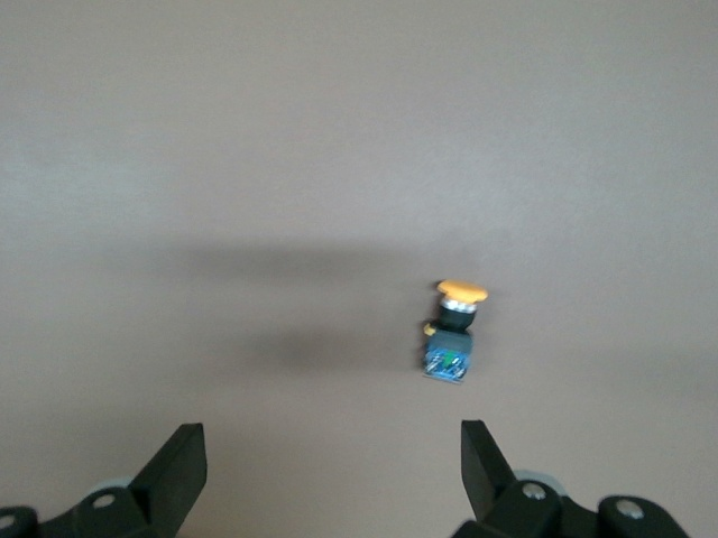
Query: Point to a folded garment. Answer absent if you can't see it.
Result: absent
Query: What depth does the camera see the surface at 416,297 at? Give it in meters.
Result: 0.371m
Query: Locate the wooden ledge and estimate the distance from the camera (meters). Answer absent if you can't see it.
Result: absent
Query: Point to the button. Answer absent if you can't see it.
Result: 454,330
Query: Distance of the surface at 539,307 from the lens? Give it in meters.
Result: 0.364m
